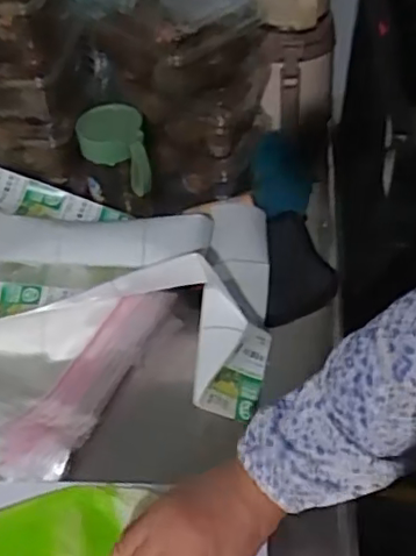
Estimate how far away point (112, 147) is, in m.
0.69
